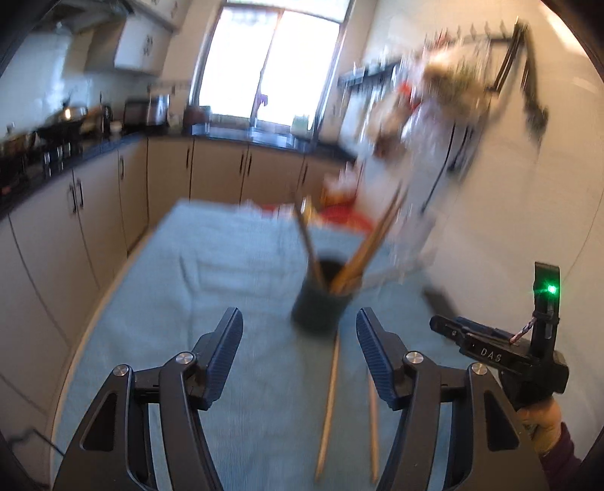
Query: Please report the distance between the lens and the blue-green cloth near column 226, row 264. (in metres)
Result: 0.423 m
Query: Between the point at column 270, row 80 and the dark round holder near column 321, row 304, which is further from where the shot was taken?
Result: The point at column 270, row 80
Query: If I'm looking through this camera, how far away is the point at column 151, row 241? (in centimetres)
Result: 40.8 cm
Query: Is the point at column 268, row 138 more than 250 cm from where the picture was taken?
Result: No
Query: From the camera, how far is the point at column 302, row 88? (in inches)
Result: 65.2 in
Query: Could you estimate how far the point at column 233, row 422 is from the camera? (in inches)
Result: 7.8 in
